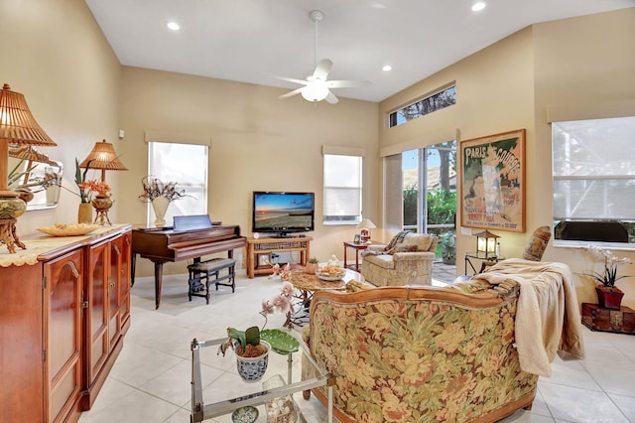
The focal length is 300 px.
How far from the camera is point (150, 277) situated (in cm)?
497

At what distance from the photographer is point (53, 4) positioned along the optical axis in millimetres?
2533

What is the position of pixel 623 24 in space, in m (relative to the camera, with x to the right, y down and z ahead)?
(3.39, -2.07, 3.29)

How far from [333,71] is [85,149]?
3695mm

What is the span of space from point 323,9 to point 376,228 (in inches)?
172

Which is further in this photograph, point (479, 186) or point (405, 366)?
point (479, 186)

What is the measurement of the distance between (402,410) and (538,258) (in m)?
2.45

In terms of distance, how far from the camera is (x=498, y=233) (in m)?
4.02

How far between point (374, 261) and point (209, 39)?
3.94m

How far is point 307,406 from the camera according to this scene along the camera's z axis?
1959 millimetres

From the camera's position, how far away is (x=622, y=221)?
344 cm

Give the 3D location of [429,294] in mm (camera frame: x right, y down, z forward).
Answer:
(507, 376, 1348)

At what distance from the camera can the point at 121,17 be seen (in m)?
3.57

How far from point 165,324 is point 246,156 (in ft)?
10.6

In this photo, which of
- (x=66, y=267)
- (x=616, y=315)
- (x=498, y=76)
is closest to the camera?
(x=66, y=267)

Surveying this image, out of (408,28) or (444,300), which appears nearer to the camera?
(444,300)

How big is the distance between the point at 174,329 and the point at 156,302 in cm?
71

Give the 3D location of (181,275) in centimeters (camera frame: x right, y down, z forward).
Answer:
(-235, 110, 512)

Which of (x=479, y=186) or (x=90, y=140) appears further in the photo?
(x=479, y=186)

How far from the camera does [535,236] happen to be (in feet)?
10.3

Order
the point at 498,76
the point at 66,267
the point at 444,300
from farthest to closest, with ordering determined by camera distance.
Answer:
the point at 498,76 > the point at 66,267 > the point at 444,300

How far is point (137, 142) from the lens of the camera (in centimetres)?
489

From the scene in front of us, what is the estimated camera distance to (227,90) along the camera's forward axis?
211 inches
